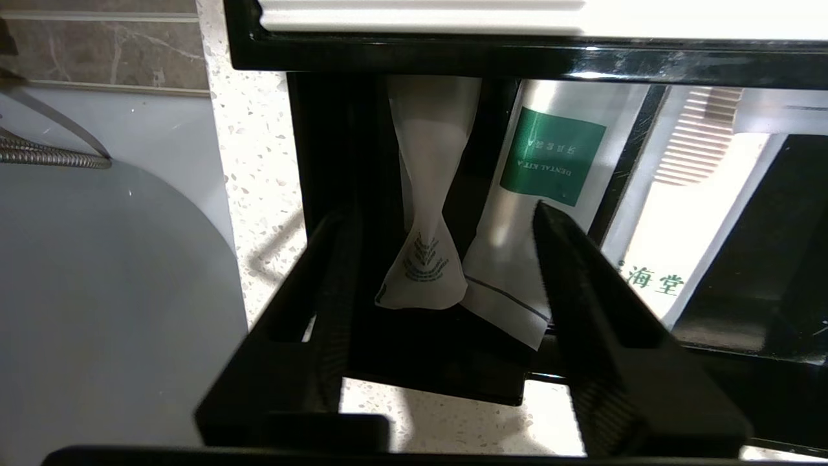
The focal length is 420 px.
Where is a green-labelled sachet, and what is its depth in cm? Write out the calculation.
Position in the image: (550, 161)
Endpoints: (510, 146), (590, 167)
Apparent size = √((590 - 510)² + (167 - 146)²) = 83 px
Real size ≈ 2.7 cm
Distance = focal length × real size / apparent size = 420 × 2.7 / 83 = 13.7 cm
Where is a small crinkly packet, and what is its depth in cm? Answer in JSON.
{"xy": [424, 214], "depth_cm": 15.6}
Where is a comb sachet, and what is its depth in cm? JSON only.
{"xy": [686, 188], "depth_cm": 14.5}
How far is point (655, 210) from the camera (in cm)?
15.0
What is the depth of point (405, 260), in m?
0.169
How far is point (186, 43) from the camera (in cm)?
46.6
